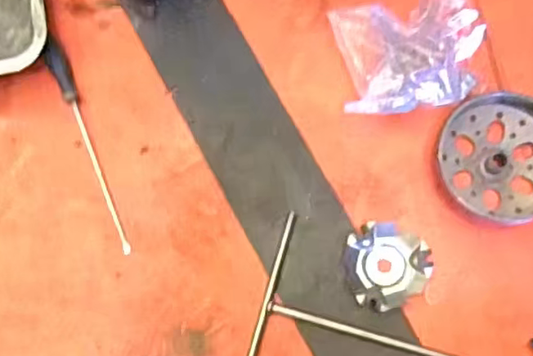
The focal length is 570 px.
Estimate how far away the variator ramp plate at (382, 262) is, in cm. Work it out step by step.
Opposite edges: (343, 266), (433, 266)
Actual size ≈ 9.1 cm
Size in the image = 433 − 343 = 90 px
Distance from the camera = focal length × actual size ÷ size in the image = 570 × 9.1 ÷ 90 = 57.6 cm
